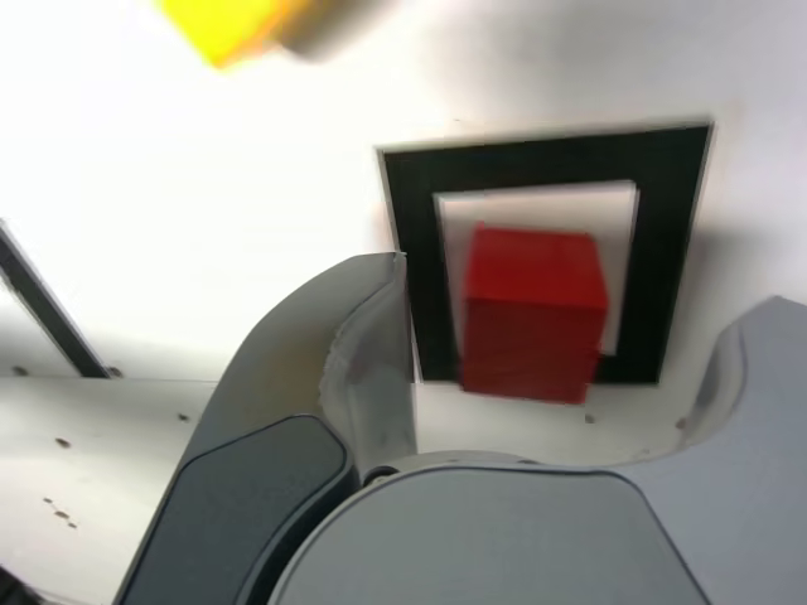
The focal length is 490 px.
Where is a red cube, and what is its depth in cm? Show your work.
Location: (536, 299)
Edges: (466, 308), (604, 321)
Size in pixels = √((604 - 466)² + (321 - 308)²) = 139 px
True size ≈ 3.8 cm
Depth = focal length · true size / size in pixels = 490 · 3.8 / 139 = 13.4 cm
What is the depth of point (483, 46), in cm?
13.5
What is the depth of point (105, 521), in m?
0.38
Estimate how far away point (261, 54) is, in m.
0.15
